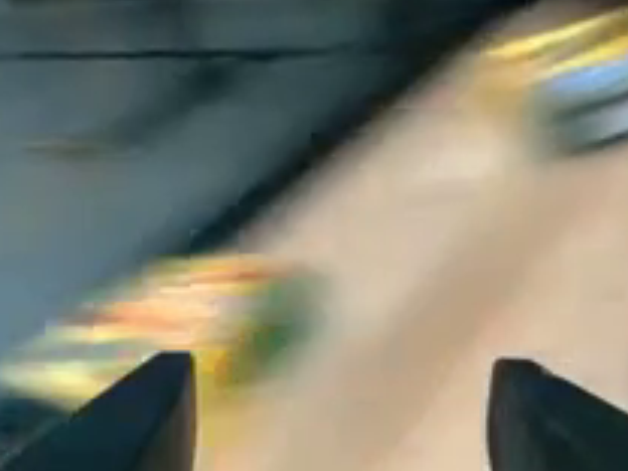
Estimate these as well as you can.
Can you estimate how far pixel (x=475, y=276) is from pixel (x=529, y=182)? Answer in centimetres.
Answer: Roughly 8.0 cm in a straight line.
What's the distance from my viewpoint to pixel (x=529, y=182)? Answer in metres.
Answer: Maybe 0.474 m.
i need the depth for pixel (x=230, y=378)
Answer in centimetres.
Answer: 37.8 cm.
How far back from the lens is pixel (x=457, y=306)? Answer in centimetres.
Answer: That's 39.8 cm.
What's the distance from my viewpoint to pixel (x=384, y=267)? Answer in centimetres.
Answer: Somewhere near 43.5 cm.
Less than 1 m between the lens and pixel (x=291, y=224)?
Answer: yes
